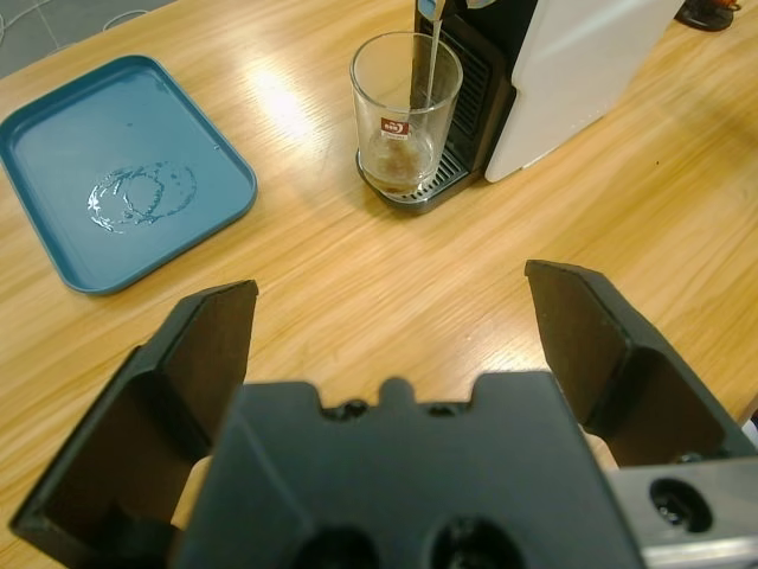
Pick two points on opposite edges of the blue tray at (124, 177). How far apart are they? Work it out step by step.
Actual size ≈ 17.1 cm
Opposite edges: (31, 220), (210, 122)
Size in pixels = √((210 - 31)² + (220 - 122)²) = 204 px
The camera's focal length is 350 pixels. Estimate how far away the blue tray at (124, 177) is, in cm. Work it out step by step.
Depth = focal length × actual size / size in pixels = 350 × 17.1 / 204 = 29.3 cm
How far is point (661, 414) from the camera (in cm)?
6.9
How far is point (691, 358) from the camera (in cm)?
27.8
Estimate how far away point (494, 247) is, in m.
0.305
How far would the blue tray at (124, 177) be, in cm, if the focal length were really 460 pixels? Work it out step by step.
Depth = focal length × actual size / size in pixels = 460 × 17.1 / 204 = 38.6 cm
